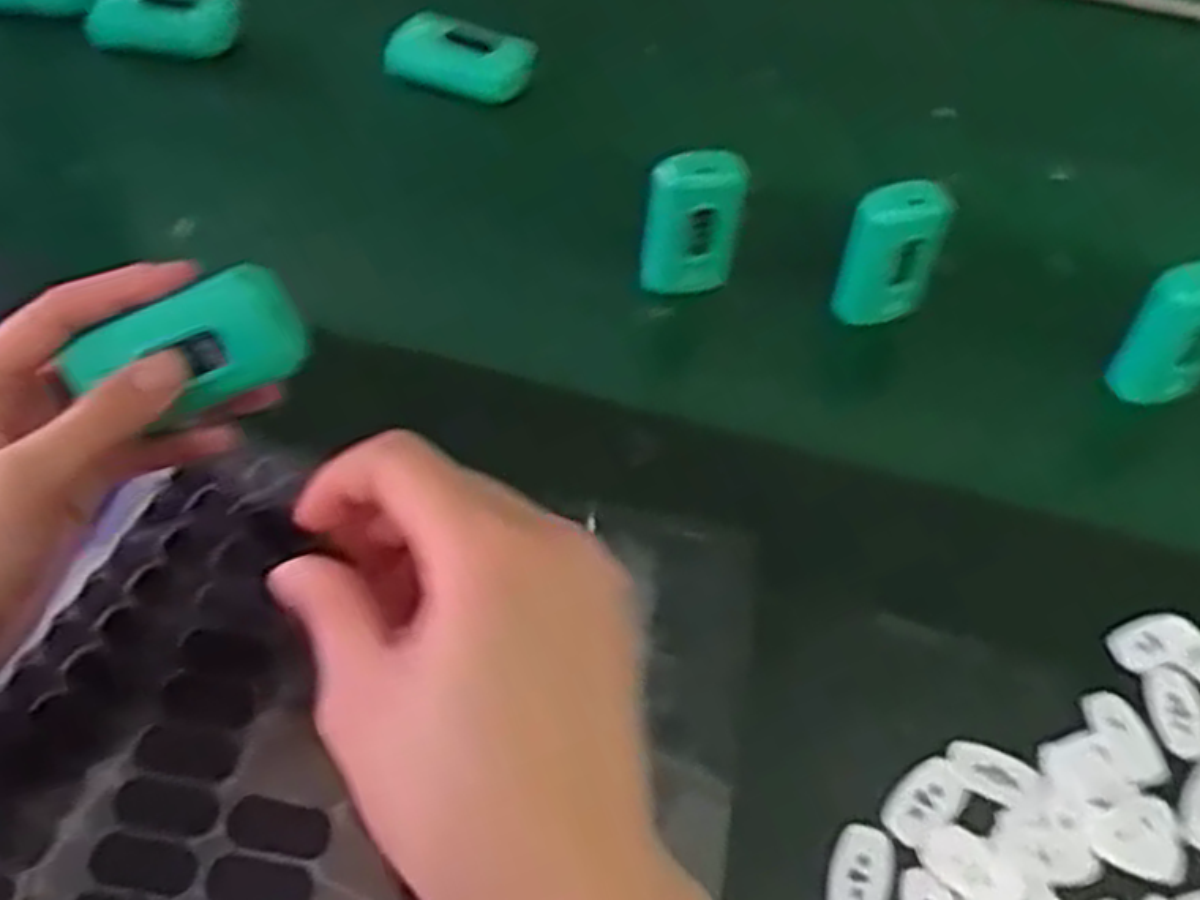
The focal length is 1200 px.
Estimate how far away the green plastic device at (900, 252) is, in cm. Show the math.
Opposite edges: (915, 180), (866, 327)
True size ~ 6.7 cm
Apparent size = sqrt((915 - 866)**2 + (327 - 180)**2) = 155 px
Distance = focal length * true size / apparent size = 1200 * 6.7 / 155 = 51.9 cm
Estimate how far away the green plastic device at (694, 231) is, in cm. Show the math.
Opposite edges: (703, 149), (683, 296)
True size ~ 6.5 cm
Apparent size = sqrt((703 - 683)**2 + (296 - 149)**2) = 148 px
Distance = focal length * true size / apparent size = 1200 * 6.5 / 148 = 52.7 cm
